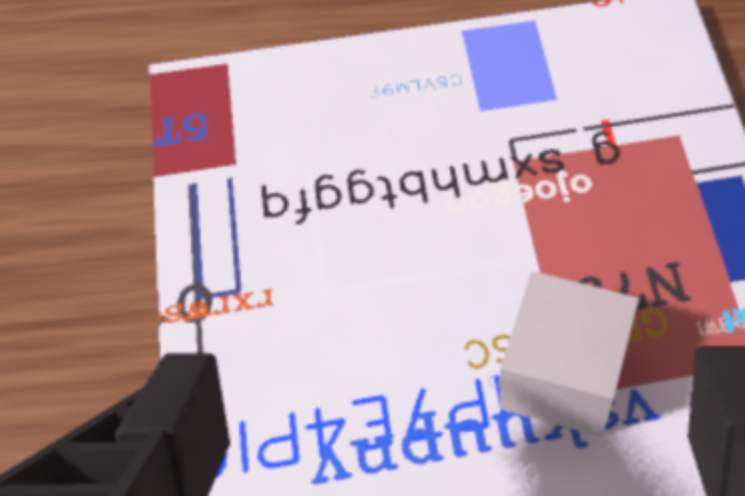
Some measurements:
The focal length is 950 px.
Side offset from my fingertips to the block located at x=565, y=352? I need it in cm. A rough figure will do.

2 to the right

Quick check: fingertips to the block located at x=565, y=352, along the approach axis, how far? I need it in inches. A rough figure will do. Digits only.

2

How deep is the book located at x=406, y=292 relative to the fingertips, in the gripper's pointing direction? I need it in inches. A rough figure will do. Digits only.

3

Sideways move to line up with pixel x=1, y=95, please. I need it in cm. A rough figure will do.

14 to the left

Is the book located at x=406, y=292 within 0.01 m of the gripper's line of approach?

no

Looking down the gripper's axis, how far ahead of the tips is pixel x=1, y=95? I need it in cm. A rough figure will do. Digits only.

15

